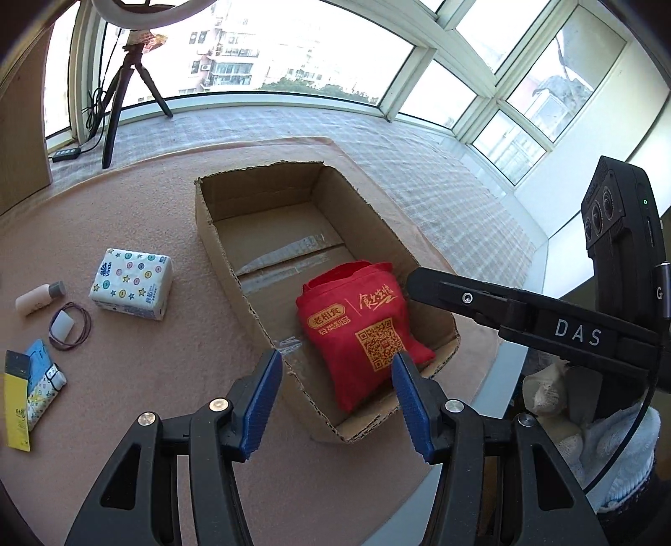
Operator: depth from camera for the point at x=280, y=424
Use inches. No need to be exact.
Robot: 7 inches
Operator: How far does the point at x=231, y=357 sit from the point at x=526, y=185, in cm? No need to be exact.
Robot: 155 centimeters
